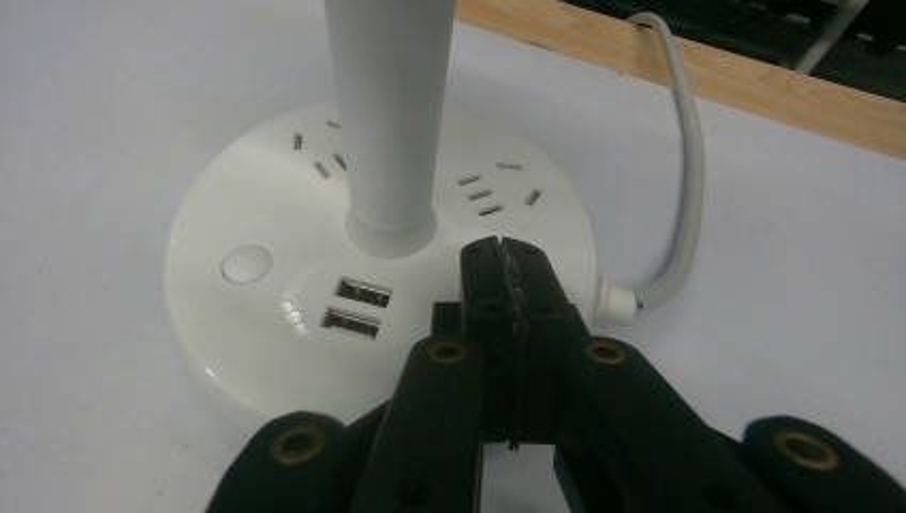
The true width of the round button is 1.3 cm.
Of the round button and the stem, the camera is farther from the round button.
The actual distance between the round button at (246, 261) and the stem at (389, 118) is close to 5.6 cm.
